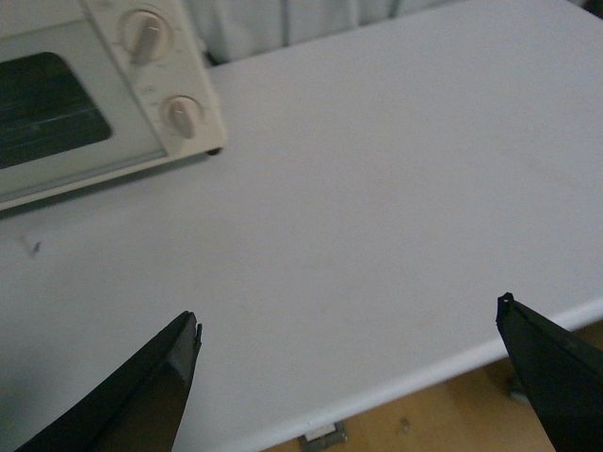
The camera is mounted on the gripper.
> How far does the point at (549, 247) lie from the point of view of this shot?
12.1 in.
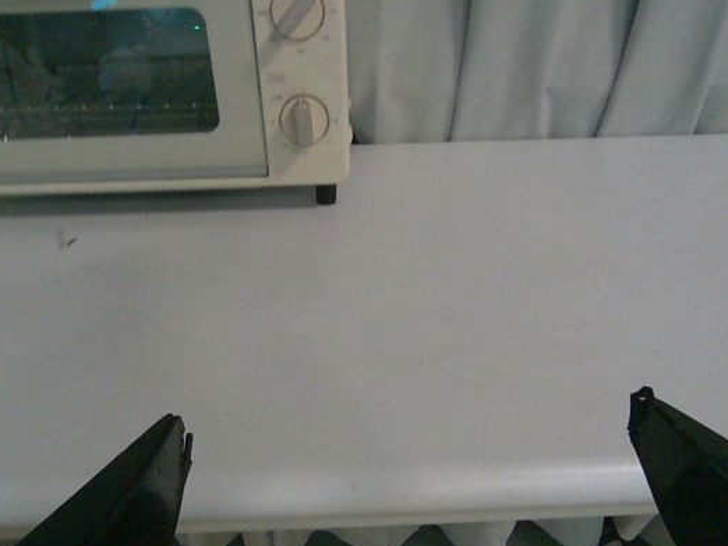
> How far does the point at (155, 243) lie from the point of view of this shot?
17.7 in.
